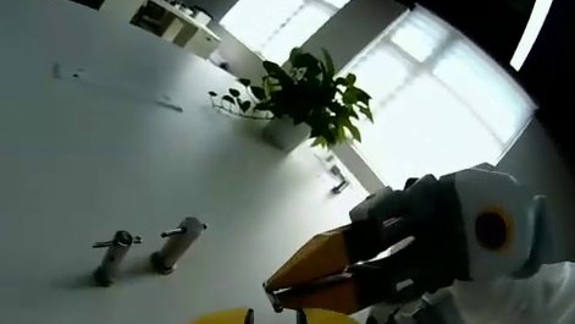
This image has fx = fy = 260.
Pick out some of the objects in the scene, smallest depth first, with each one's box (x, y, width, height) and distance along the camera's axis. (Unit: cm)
- metal pepper grinder: [93, 230, 49, 56]; 16.6 cm
- metal pepper grinder: [150, 216, 58, 59]; 21.2 cm
- green potted plant: [209, 48, 163, 104]; 75.9 cm
- white cabinet: [183, 29, 37, 30]; 276.7 cm

